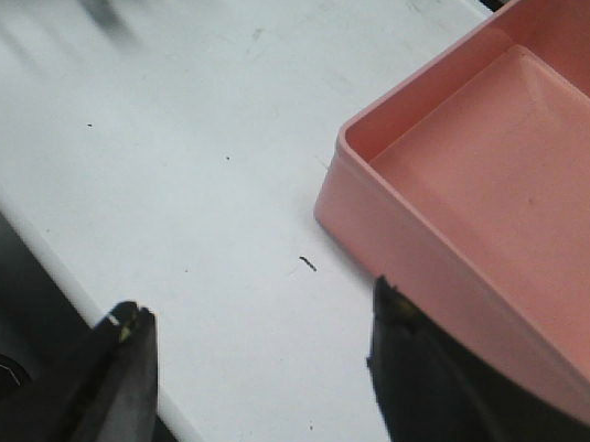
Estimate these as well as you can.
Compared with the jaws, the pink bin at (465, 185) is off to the right.
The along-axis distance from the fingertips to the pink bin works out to 12.4 inches.
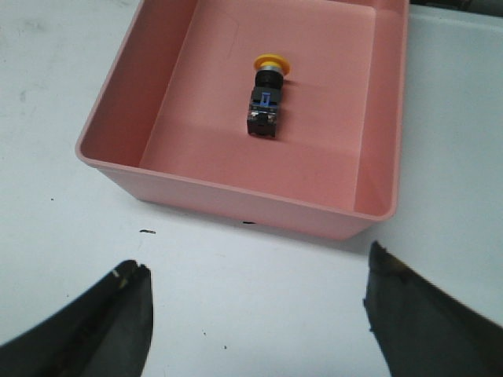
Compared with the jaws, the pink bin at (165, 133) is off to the left.
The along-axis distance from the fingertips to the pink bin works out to 11.7 inches.
